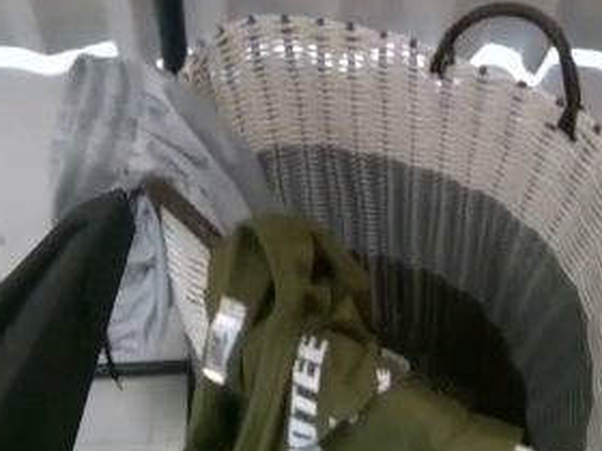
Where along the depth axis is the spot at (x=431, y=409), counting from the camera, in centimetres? 39.7
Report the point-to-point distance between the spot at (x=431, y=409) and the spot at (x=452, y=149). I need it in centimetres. 35.1
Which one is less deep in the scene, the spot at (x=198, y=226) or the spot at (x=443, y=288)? spot at (x=198, y=226)
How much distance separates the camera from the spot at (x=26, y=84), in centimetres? 132.7
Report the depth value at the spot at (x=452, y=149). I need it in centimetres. 68.8
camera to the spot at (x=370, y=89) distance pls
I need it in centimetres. 70.5
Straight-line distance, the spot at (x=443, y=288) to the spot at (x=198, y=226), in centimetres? 47.4
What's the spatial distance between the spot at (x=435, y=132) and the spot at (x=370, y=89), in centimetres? 7.9
